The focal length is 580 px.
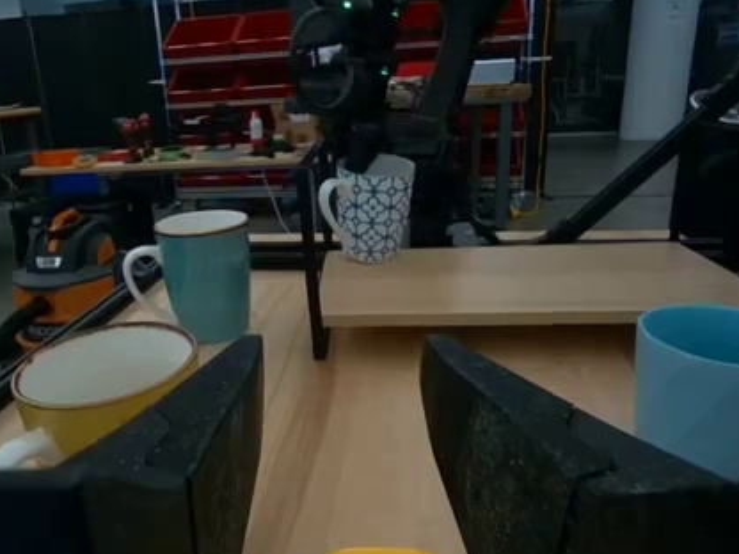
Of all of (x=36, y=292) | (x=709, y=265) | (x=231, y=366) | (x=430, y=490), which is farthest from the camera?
(x=36, y=292)

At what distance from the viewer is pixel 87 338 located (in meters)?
0.315

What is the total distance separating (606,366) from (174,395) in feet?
1.628

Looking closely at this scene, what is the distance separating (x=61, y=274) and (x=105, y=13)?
97.01 inches

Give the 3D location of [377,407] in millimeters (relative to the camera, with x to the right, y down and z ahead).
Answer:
(5, 102, 454)

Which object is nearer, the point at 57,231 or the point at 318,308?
the point at 318,308

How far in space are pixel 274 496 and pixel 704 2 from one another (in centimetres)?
569.2

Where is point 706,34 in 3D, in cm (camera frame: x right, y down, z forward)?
(266.2, -193.9, 486.4)

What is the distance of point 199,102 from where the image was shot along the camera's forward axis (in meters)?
3.716

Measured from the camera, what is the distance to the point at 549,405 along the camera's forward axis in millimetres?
80

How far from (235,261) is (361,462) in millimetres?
248

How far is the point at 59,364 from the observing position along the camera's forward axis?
288mm

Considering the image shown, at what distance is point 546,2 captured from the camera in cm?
407.0

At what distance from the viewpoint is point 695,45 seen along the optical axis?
16.052 feet

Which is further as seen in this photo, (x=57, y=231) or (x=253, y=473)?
(x=57, y=231)

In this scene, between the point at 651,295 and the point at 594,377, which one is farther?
the point at 651,295

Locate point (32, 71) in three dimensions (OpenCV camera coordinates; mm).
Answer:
(-2666, -1631, 4227)

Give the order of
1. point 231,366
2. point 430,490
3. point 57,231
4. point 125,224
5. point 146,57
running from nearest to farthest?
point 231,366
point 430,490
point 57,231
point 125,224
point 146,57

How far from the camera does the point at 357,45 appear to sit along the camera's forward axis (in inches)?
22.79

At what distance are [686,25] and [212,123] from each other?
3723 mm

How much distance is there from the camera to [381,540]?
32.6 cm

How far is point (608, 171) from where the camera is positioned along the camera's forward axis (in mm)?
4313

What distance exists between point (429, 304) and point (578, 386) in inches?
5.51
